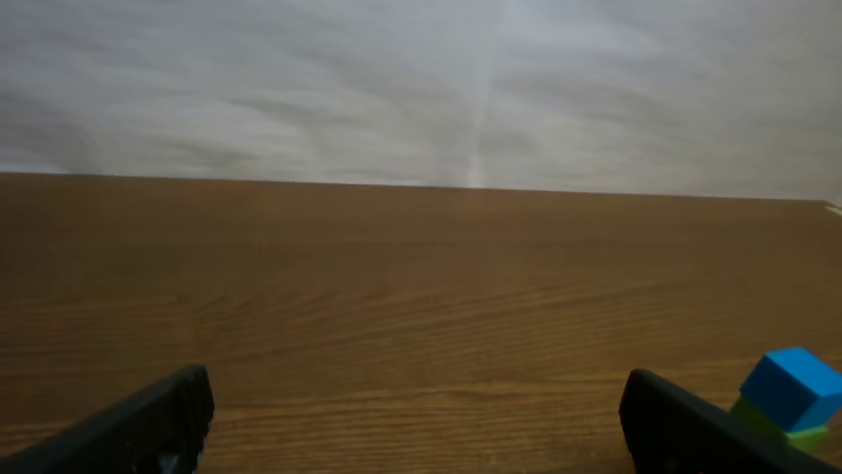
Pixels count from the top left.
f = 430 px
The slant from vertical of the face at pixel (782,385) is 3 deg.
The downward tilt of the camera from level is 29 deg.
